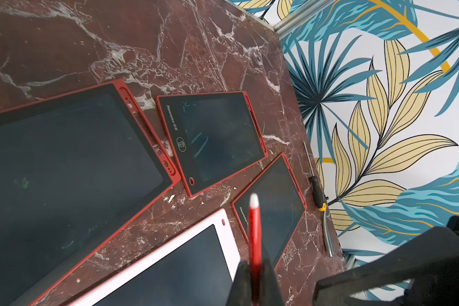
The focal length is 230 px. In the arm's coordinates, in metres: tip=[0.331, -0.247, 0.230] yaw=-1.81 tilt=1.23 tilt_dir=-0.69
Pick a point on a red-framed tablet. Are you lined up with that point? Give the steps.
Red-framed tablet: pixel (43, 174)
Where the gripper would land if lowered vertically: (71, 278)
Offset right in the picture ≈ -0.050 m
Offset up in the picture ≈ 0.076 m
Picture right, in the arm's axes = (cos(yaw), sin(yaw)) = (cos(-1.81), sin(-1.81)) = (-0.237, -0.972)
Picture up, in the arm's axes = (-sin(yaw), cos(yaw)) = (0.972, -0.237)
Move = offset right × picture right + offset up × picture up = -0.050 × (-0.237, -0.972) + 0.076 × (0.972, -0.237) = (0.086, 0.031) m
Goal = tip + move = (0.331, -0.247) + (0.086, 0.031) = (0.417, -0.216) m
Distance to move = √(0.086² + 0.031²) = 0.091 m
Lined up (within 0.02 m)? 0.091 ≥ 0.02, so no
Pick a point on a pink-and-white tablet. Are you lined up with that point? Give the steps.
Pink-and-white tablet: pixel (159, 304)
Where the gripper would land if lowered vertically: (71, 278)
Offset right in the picture ≈ 0.090 m
Offset up in the picture ≈ -0.021 m
Picture right, in the arm's axes = (cos(yaw), sin(yaw)) = (cos(-1.81), sin(-1.81)) = (-0.237, -0.972)
Picture up, in the arm's axes = (-sin(yaw), cos(yaw)) = (0.972, -0.237)
Move = offset right × picture right + offset up × picture up = 0.090 × (-0.237, -0.972) + (-0.021) × (0.972, -0.237) = (-0.042, -0.083) m
Goal = tip + move = (0.331, -0.247) + (-0.042, -0.083) = (0.289, -0.330) m
Distance to move = √((-0.042)² + (-0.083)²) = 0.093 m
Lined up (within 0.02 m)? 0.093 ≥ 0.02, so no
